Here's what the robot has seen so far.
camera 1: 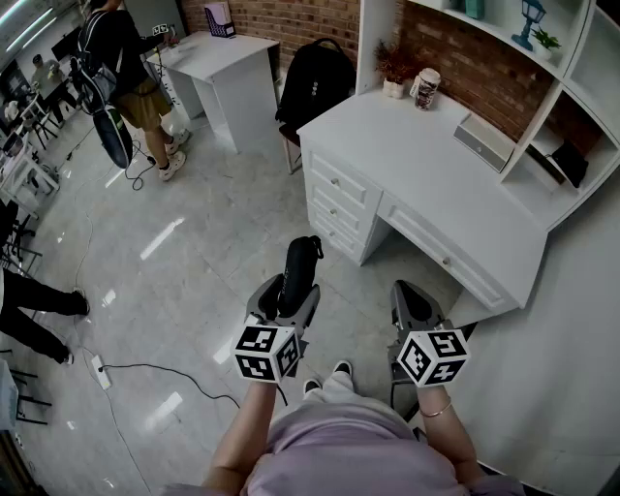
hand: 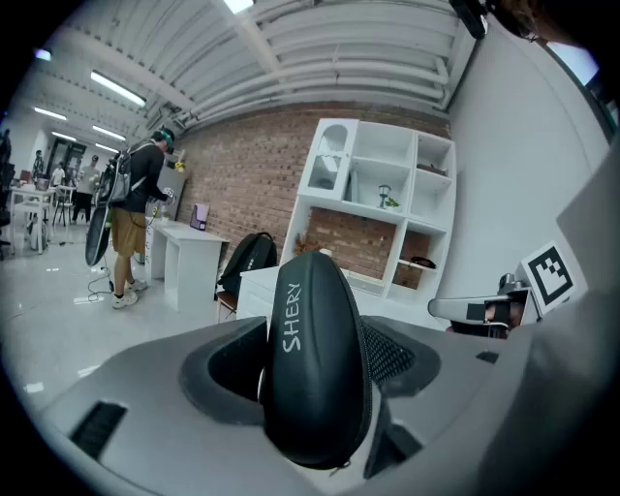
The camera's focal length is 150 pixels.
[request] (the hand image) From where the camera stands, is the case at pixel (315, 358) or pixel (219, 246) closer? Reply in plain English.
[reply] The case at pixel (315, 358), I think.
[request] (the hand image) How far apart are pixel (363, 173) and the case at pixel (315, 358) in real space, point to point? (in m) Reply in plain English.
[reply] Around 1.17 m.
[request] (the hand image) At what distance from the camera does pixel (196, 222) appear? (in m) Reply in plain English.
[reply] Depth: 1.60 m.
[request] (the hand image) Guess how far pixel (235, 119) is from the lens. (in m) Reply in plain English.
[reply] Close to 1.60 m.
